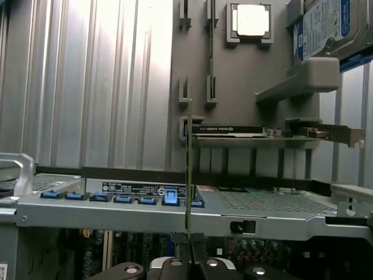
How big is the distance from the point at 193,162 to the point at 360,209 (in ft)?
0.658

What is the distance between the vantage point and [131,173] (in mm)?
351

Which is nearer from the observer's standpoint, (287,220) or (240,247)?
(287,220)

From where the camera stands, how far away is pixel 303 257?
35.8 centimetres

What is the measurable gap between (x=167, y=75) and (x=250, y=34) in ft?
0.407

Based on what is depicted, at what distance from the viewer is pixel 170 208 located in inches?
8.44

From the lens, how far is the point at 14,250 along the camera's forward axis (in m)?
0.198

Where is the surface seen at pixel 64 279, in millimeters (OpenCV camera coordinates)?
(-143, 164, 305)

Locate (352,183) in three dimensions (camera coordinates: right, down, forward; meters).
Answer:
(0.239, 0.062, 0.392)

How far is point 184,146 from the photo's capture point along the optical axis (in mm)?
369

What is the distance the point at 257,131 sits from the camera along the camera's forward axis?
299 millimetres

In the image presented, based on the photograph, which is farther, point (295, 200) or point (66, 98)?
point (66, 98)

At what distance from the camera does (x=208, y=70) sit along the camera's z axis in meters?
0.371

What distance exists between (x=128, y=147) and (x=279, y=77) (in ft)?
0.762

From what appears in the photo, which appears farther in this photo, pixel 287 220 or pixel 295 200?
pixel 295 200

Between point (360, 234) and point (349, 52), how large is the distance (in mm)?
170

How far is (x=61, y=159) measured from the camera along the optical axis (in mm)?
359

